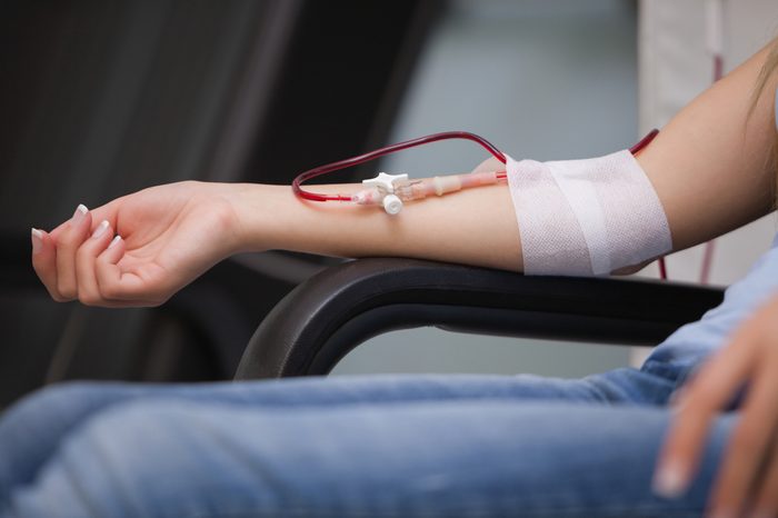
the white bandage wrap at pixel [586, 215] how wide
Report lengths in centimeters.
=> ~9.5 cm.
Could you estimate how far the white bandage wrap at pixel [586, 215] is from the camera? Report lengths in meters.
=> ~0.866 m.
